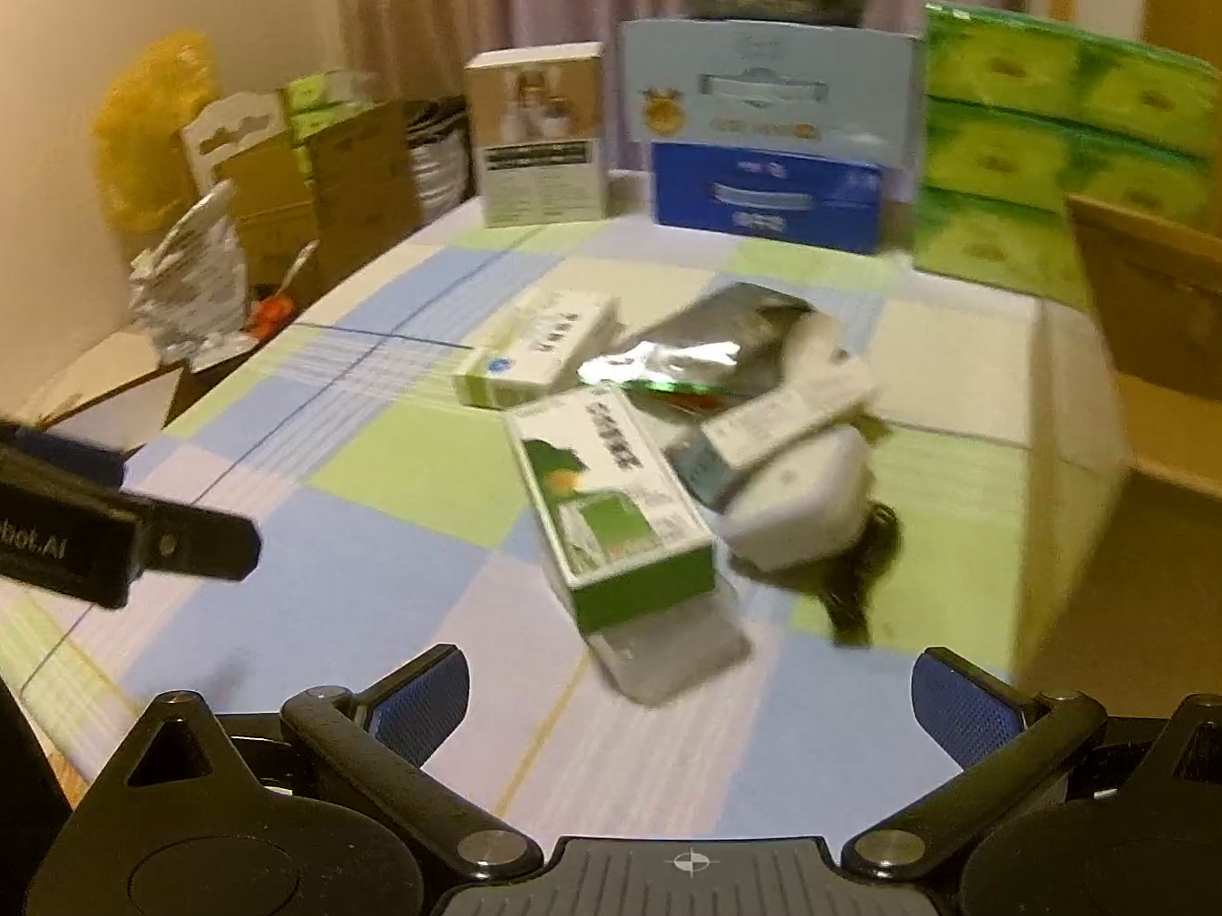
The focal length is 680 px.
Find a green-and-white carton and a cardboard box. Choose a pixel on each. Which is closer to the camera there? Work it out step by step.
Green-and-white carton: pixel (629, 543), depth ≈ 24.2 cm
Cardboard box: pixel (835, 93), depth ≈ 51.3 cm
Compare the depths: 24.2 < 51.3
Answer: green-and-white carton
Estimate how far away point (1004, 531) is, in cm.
33.3
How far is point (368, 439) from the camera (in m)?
0.404
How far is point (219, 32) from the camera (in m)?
1.220
